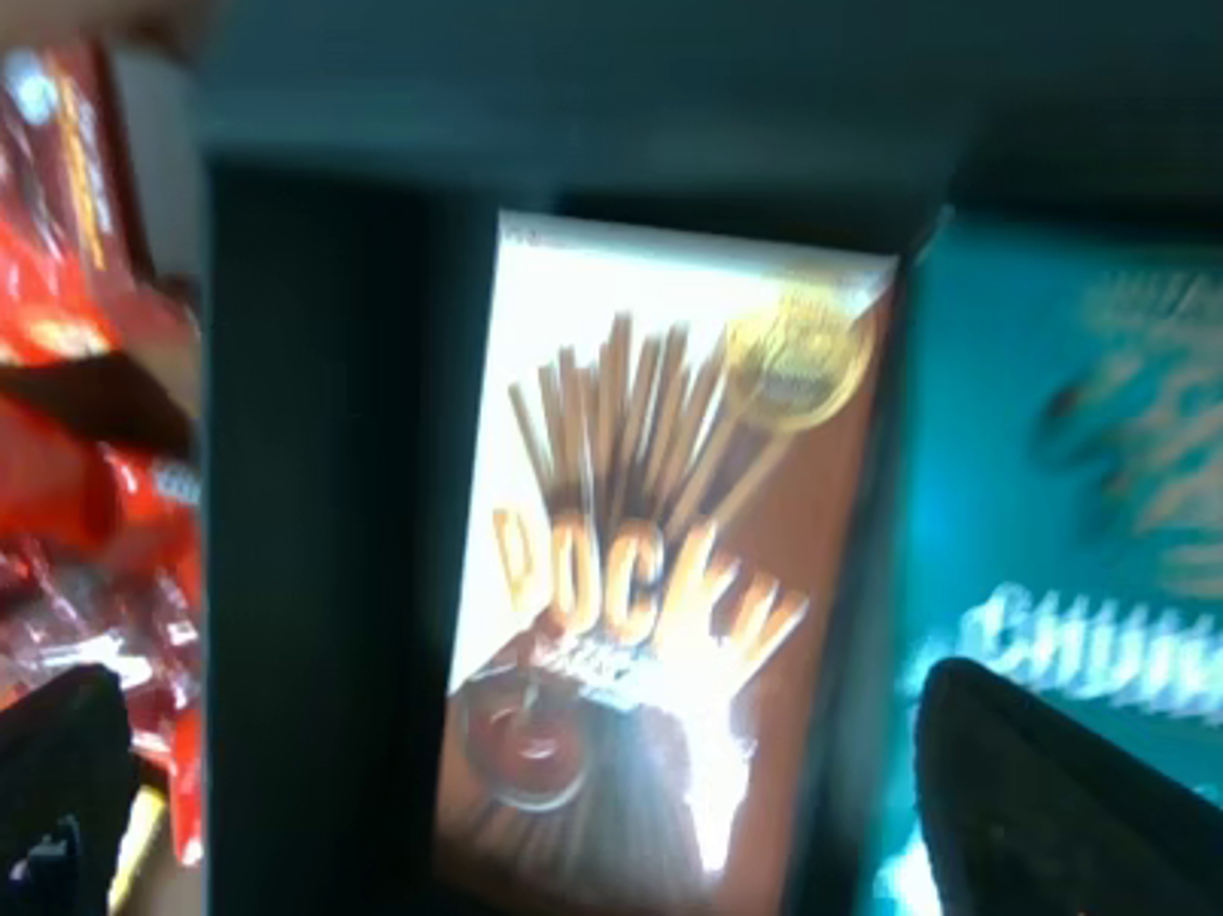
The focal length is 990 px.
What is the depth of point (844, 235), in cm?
17.3
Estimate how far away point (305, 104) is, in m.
0.155
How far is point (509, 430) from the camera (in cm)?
20.2
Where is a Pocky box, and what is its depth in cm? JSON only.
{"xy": [682, 345], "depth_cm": 18.5}
